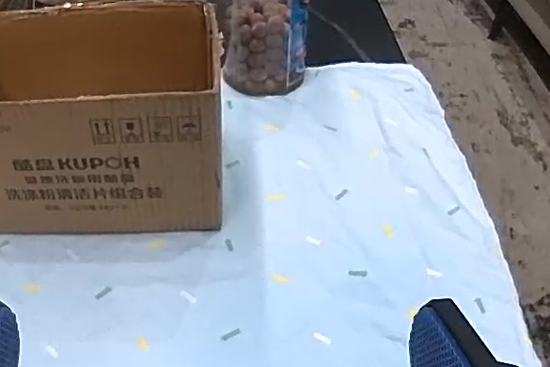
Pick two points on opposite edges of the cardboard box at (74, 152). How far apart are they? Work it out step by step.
True size ≈ 20.7 cm
Endpoints: (71, 6), (77, 232)
Apparent size = √((77 - 71)² + (232 - 6)²) = 226 px
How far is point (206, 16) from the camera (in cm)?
51.1
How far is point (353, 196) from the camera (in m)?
0.531
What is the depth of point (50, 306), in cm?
44.9
